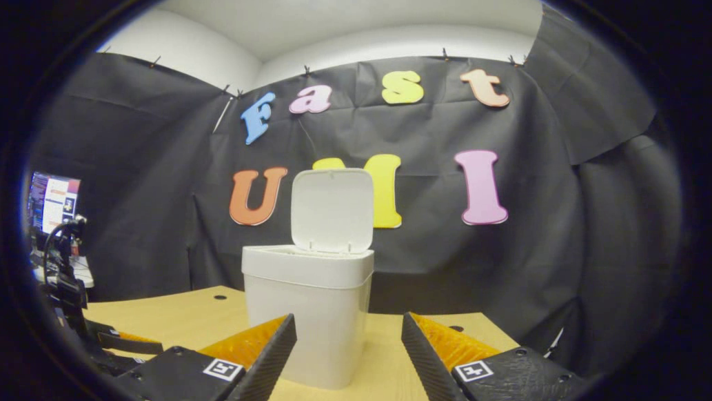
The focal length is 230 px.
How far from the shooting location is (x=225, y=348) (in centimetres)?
7.5

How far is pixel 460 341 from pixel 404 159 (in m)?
0.774

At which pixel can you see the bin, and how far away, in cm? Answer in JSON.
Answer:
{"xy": [308, 310], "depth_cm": 26.8}

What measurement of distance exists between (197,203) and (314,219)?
3.058 feet

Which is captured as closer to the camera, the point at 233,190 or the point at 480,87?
the point at 480,87

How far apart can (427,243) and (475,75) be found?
0.893 meters

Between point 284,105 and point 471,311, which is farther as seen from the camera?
point 284,105

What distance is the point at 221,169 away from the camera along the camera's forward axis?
1.055 metres

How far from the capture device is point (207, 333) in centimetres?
38.4

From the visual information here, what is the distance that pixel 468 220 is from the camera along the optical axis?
65.2 centimetres

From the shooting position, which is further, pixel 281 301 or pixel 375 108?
pixel 375 108

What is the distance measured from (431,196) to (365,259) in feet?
1.592

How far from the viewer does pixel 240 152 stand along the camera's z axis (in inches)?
42.18

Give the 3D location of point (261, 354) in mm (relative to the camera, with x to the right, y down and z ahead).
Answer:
(-48, 87, 77)

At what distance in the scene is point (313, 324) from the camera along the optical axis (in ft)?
0.866

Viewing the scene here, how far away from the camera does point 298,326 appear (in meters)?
0.267

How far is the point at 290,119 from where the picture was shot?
3.413 feet

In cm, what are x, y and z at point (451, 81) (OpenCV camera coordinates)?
(44.0, -64.8, 81.9)
